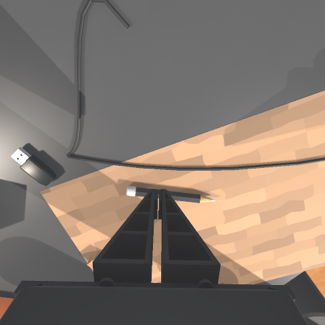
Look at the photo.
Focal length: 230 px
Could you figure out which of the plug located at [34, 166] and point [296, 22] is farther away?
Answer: Of the pair the plug located at [34, 166] and point [296, 22], the one farther out is the plug located at [34, 166].
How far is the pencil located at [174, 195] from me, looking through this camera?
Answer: Relative to the camera, the pencil located at [174, 195] sits at a depth of 0.225m.
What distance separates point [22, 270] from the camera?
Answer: Point [22, 270] has a depth from the camera of 0.273m.
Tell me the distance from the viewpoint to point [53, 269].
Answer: Seen from the camera, point [53, 269] lies at a depth of 0.273m.
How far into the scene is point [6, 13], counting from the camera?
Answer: From the viewpoint of this photo, point [6, 13] is 0.173m away.
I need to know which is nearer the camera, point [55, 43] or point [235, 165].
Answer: The nearer to the camera, of point [55, 43] and point [235, 165], is point [55, 43].
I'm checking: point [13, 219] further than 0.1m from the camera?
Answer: Yes
